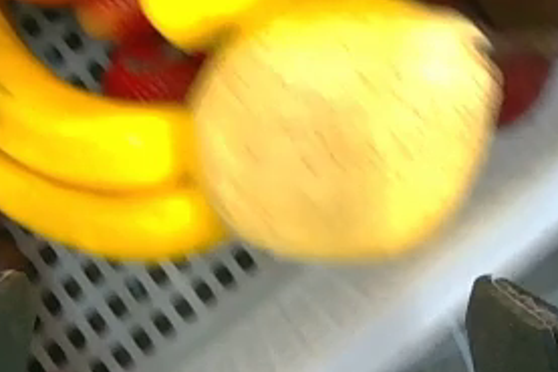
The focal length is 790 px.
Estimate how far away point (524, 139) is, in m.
0.22
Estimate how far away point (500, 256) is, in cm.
18.7
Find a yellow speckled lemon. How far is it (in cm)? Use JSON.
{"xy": [345, 109], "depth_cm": 18.2}
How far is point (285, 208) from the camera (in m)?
0.19
